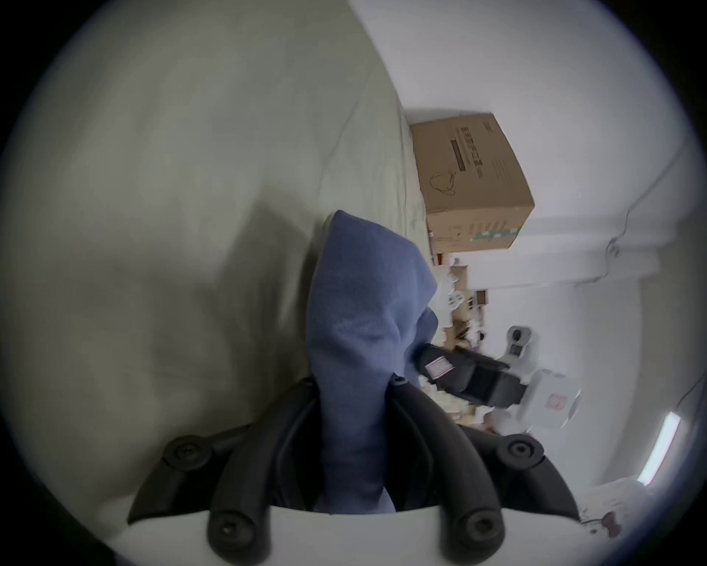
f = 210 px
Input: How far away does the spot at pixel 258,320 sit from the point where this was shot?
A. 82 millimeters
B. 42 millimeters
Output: A
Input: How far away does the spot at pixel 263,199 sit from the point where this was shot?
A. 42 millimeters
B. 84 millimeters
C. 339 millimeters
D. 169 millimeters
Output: B
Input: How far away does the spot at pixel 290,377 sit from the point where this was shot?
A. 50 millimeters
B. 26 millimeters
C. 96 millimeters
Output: C
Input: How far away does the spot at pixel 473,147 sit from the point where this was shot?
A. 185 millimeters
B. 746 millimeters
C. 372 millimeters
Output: B
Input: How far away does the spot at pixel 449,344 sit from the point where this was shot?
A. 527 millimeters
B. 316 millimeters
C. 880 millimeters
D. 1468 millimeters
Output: D
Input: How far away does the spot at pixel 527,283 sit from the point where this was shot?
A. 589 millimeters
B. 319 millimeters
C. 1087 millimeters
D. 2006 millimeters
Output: D
